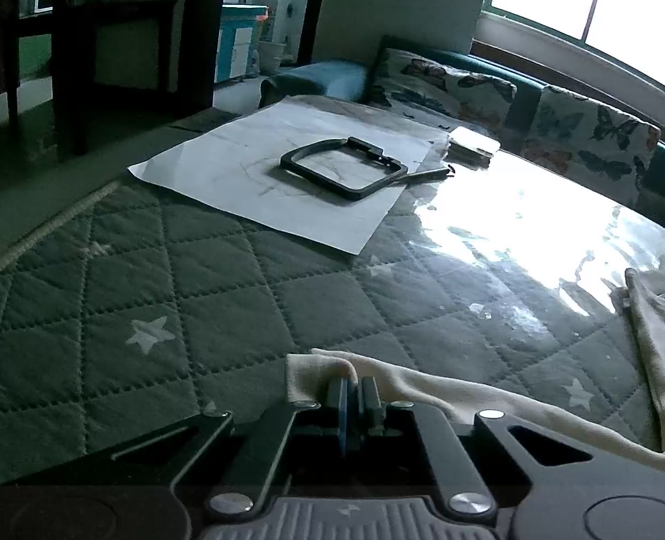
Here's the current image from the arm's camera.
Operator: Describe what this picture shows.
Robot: A gripper holds the edge of a beige cloth on a table with a grey, star-patterned quilted cover, with a sheet of paper and a black frame-shaped object farther back and a sofa with butterfly-patterned cushions behind.
Operator: Estimate the real-world distance between the shiny plastic cover @ <503, 230> and the dark table @ <90, 42>. Use cm.
Robot: ~299.6 cm
Operator: Looking at this photo, would you say the shiny plastic cover @ <503, 230> is nearer to the camera than pixel <23, 371>?
Robot: no
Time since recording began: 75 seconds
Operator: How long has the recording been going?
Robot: 75 seconds
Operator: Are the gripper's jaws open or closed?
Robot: The gripper's jaws are closed on the edge of a beige cloth.
Operator: Which of these two is further from the camera: the dark table @ <90, 42>, pixel <235, 1>?
Robot: pixel <235, 1>
Operator: Camera distance of pixel <153, 189> (cm)?
Robot: ~30.3 cm
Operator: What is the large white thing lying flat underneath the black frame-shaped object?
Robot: A sheet of paper
